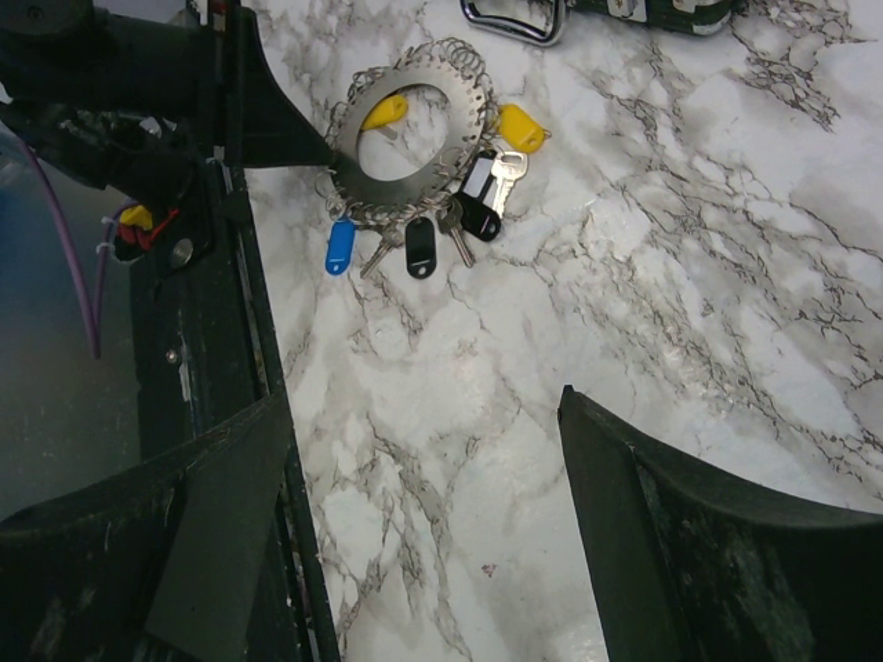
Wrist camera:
how far sideways is the blue-capped key at (341,240) from the tool tip
Answer in millimeters. Format: JSON Positive means left.
Answer: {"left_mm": 72}
I'm aiming for the black key at (418,231): left or right from here? Format: JSON
Answer: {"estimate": "left"}
Do I correct left or right to get aligned with the yellow-capped key at (519,130)? Format: JSON
Answer: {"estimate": "right"}
Would the hand remain short of the yellow-capped key at (519,130) following a 430 millimetres forward move along its axis? Format: JSON
Answer: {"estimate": false}
Could you estimate how far the black key at (418,231) is from the camera in millimeters? Format: JSON
Answer: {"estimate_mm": 386}
